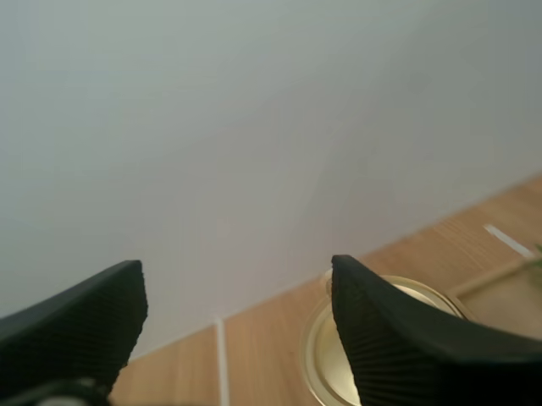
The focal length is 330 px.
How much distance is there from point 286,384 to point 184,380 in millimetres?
161

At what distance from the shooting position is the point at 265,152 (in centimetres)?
43.2

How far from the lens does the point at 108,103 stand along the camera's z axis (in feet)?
1.167

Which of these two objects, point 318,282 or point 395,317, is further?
point 318,282

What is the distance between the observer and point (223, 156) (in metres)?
0.419

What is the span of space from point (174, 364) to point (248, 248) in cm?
21.1

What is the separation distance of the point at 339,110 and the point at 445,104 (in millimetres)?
166

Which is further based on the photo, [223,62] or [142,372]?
[142,372]

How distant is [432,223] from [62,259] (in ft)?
1.759

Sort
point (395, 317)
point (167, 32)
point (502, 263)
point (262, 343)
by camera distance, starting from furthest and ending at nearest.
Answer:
1. point (262, 343)
2. point (502, 263)
3. point (167, 32)
4. point (395, 317)

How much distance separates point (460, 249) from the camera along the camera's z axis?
1.484 ft

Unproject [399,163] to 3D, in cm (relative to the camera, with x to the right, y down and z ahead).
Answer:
(18.4, -5.8, 49.6)

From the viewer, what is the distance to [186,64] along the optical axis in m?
0.356

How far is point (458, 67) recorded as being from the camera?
44.5cm

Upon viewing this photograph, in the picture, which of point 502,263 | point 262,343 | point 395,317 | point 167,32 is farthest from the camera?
point 262,343

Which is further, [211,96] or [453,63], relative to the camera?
[453,63]

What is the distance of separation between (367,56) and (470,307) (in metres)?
0.324

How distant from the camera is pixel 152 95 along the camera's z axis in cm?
36.2

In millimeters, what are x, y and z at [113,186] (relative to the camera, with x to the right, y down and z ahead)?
(-200, -19, 402)

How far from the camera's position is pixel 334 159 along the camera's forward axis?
1.523 feet

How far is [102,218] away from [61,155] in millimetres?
93

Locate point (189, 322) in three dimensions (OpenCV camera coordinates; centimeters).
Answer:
(-14.7, 20.2, 55.0)

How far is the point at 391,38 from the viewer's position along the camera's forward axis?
401mm
